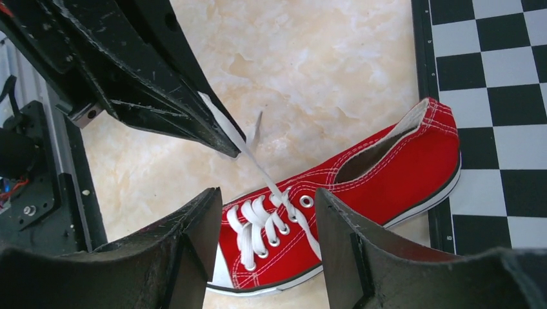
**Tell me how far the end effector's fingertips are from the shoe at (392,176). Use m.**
approximately 0.096 meters

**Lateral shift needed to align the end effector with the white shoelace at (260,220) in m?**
0.006 meters left

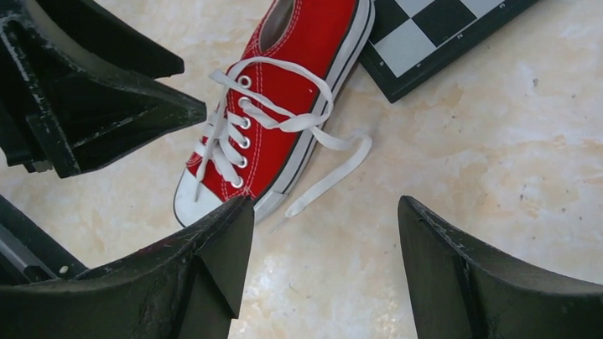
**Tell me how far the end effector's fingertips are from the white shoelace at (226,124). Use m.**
approximately 0.156 meters

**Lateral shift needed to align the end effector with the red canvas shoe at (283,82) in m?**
0.031 meters left

